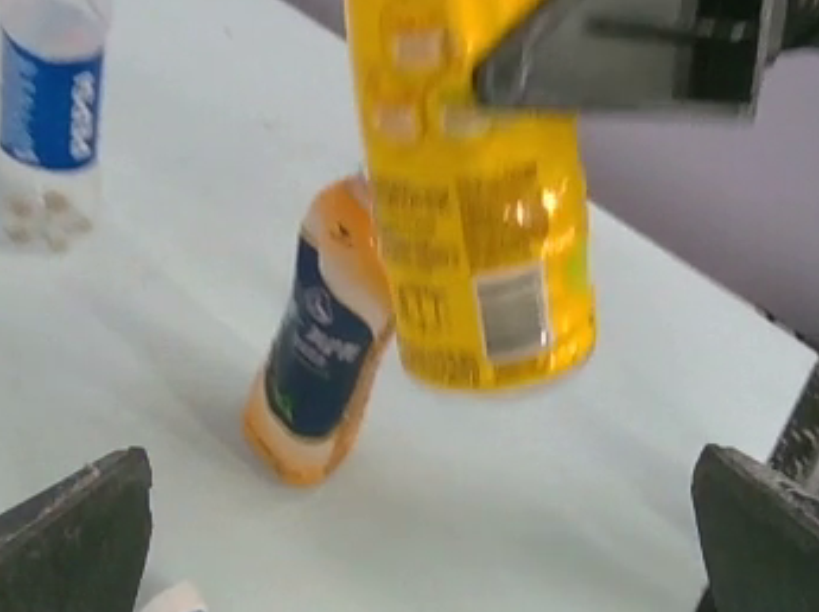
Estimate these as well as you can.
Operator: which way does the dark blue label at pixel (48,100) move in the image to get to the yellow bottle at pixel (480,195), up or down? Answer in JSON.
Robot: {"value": "down"}
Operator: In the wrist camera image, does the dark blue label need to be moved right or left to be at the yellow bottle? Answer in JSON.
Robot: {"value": "right"}
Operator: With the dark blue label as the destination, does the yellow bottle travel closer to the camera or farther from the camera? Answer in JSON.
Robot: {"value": "farther"}
